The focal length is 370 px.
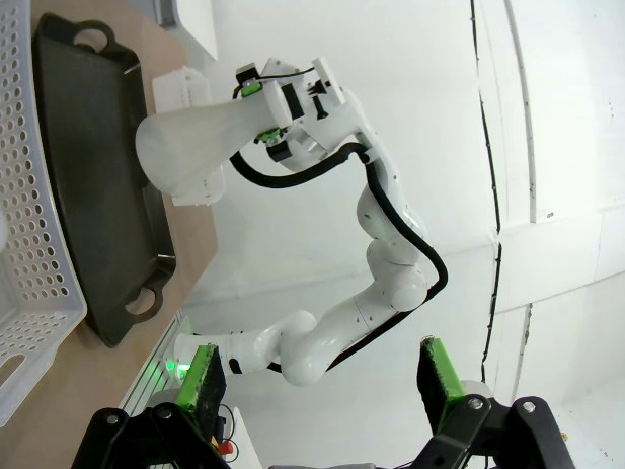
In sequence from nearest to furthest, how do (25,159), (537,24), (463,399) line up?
(463,399) → (25,159) → (537,24)

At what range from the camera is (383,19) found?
1330mm

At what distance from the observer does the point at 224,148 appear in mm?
394

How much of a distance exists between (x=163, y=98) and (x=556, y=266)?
6.201 feet

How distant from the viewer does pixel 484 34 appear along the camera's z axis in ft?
4.323

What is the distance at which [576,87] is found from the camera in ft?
4.448

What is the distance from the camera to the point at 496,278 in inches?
62.09

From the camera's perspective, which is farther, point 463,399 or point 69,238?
point 69,238

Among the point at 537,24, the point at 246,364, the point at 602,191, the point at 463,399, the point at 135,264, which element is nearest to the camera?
the point at 463,399

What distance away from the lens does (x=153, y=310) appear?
0.483 metres

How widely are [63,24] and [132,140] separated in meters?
0.257

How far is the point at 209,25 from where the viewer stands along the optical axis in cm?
124.2

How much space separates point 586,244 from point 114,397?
2.094m

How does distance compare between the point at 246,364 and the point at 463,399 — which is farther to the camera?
the point at 246,364

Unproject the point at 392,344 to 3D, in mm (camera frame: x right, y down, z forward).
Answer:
(400, 550, 1748)

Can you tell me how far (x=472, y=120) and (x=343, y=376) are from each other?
4.566 ft

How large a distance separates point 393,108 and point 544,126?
73.9 cm

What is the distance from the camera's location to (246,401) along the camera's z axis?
6.239 feet

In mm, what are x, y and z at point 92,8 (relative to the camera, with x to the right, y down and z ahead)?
(-334, -346, 411)

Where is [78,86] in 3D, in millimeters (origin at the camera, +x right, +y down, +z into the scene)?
(-301, -192, 379)

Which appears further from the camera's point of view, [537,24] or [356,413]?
[356,413]

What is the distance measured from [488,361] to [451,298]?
1.751ft

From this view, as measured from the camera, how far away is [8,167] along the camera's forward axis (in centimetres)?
21.6
